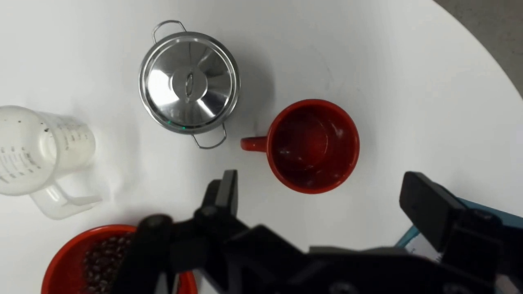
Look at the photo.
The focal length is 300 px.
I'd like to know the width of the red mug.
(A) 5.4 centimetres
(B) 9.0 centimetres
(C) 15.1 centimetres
B
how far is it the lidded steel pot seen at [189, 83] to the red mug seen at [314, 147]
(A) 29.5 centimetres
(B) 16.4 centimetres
B
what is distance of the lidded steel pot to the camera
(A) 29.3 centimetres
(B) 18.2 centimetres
A
